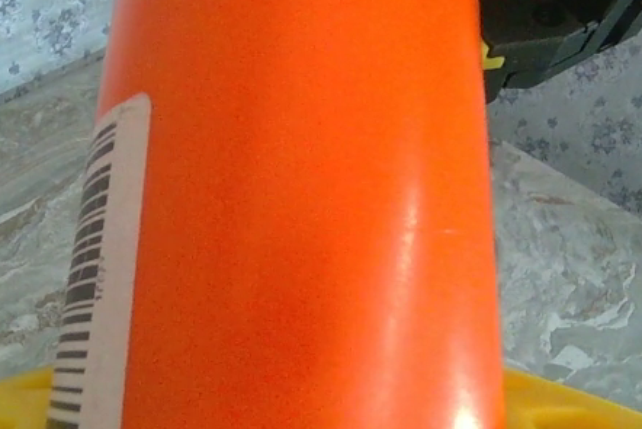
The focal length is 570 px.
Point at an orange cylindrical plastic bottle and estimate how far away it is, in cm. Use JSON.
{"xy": [314, 375], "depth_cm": 5.0}
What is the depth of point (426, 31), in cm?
6.2
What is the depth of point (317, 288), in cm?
5.2
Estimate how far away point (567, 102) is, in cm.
63.6
